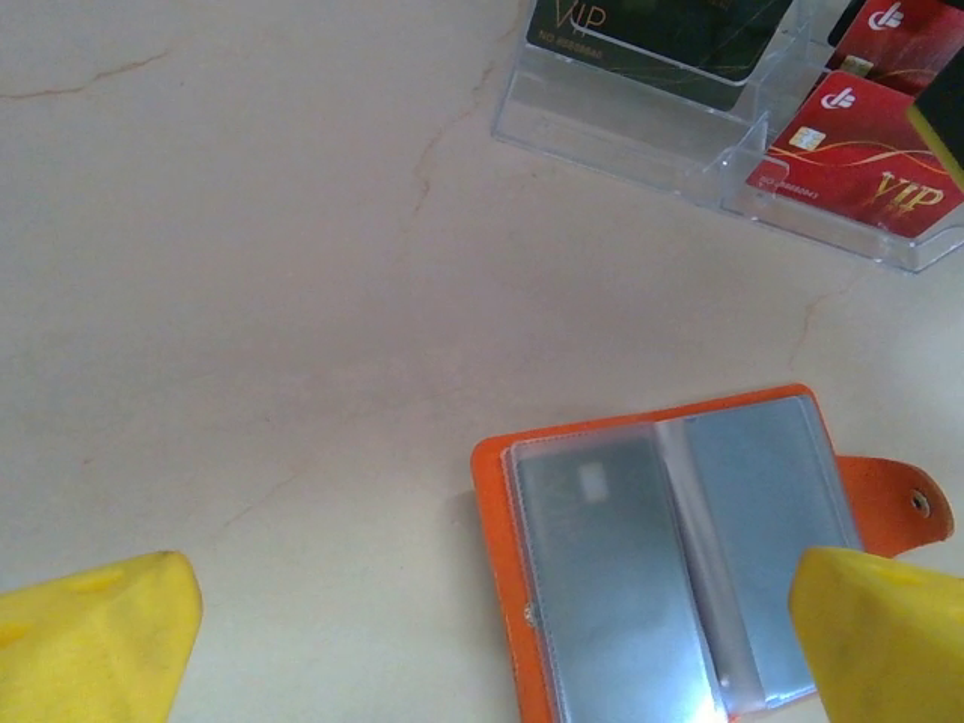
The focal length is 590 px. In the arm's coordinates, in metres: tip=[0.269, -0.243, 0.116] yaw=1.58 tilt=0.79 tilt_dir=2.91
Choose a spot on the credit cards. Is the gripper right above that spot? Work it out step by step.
Credit cards: at (862, 166)
Spot straight below the gripper: (420, 567)
Offset right in the picture ≈ 0.171 m
Offset up in the picture ≈ 0.151 m
Picture right, in the arm's axes = (cos(yaw), sin(yaw)) = (cos(1.58), sin(1.58)) = (-0.009, 1.000)
Picture up, in the arm's axes = (-sin(yaw), cos(yaw)) = (-1.000, -0.009)
Move = offset right * picture right + offset up * picture up = 0.171 * (-0.009, 1.000) + 0.151 * (-1.000, -0.009) = (-0.153, 0.170) m
New position = tip + move = (0.269, -0.243) + (-0.153, 0.170) = (0.116, -0.073) m
Distance to move = sqrt((-0.153)^2 + 0.170^2) = 0.229 m
Lined up (within 0.02 m)? 0.229 >= 0.02, so no
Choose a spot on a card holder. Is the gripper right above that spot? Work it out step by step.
Card holder: at (603, 573)
Spot straight below the gripper: (420, 567)
Offset right in the picture ≈ 0.051 m
Offset up in the picture ≈ -0.001 m
Picture right, in the arm's axes = (cos(yaw), sin(yaw)) = (cos(1.58), sin(1.58)) = (-0.009, 1.000)
Picture up, in the arm's axes = (-sin(yaw), cos(yaw)) = (-1.000, -0.009)
Move = offset right * picture right + offset up * picture up = 0.051 * (-0.009, 1.000) + (-0.001) * (-1.000, -0.009) = (0.001, 0.051) m
New position = tip + move = (0.269, -0.243) + (0.001, 0.051) = (0.270, -0.192) m
Distance to move = sqrt(0.001^2 + 0.051^2) = 0.051 m
Lined up (within 0.02 m)? 0.051 >= 0.02, so no
